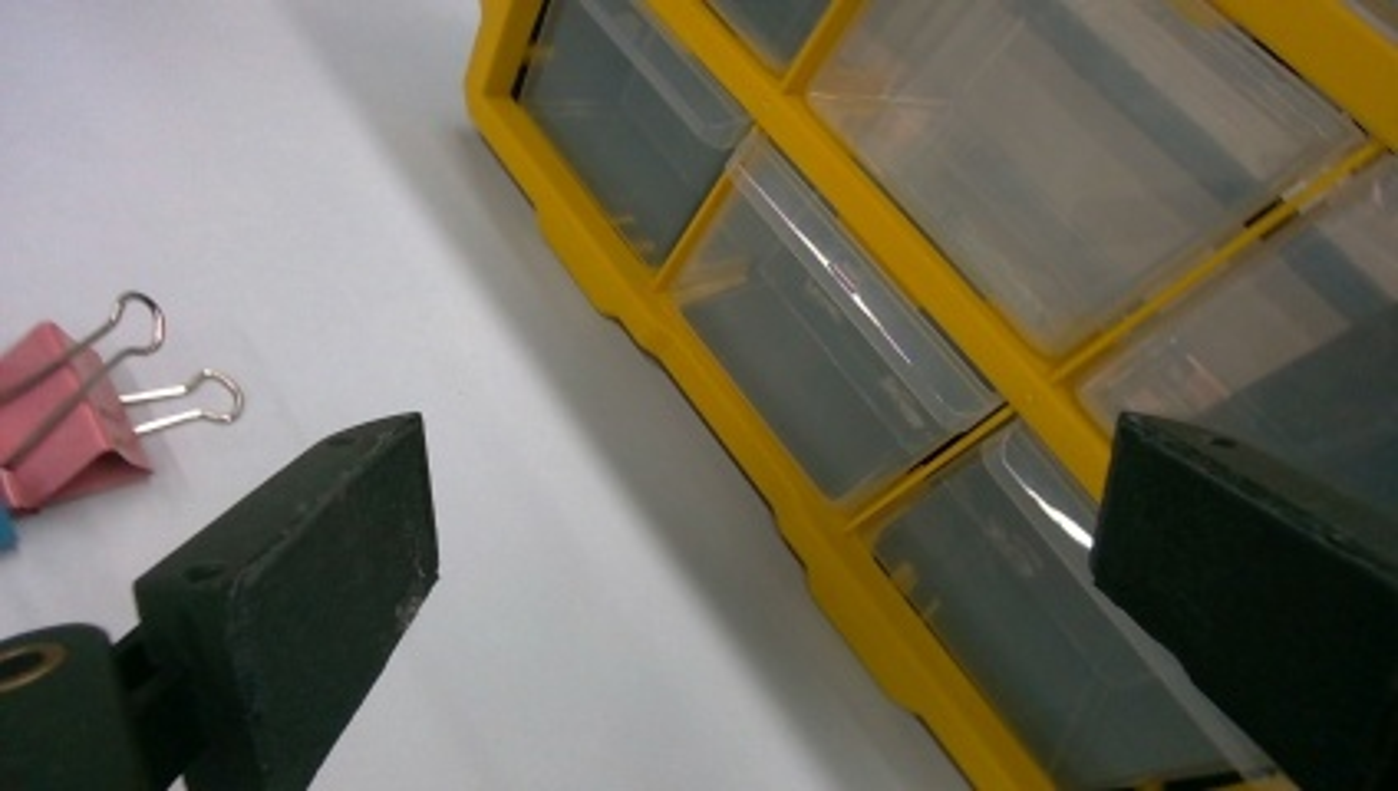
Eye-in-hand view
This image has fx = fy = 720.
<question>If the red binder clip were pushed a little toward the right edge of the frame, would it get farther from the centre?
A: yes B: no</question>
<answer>B</answer>
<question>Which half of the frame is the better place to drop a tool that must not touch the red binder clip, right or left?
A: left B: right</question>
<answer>B</answer>
